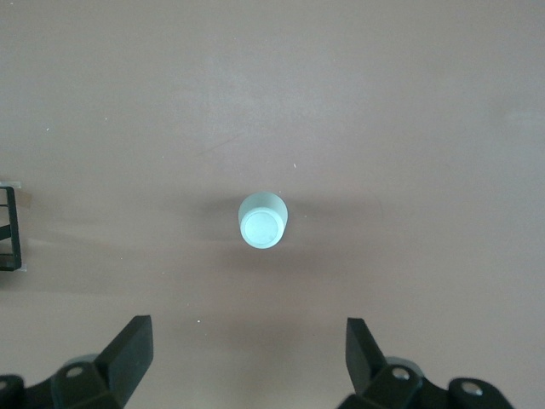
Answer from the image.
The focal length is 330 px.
### Would the hand remain short of the light blue cup following a 0.4 m forward move along its axis?
No.

### How far is the light blue cup from the tool's pointing line, up or down, in the wrist camera image?
Up 0.021 m.

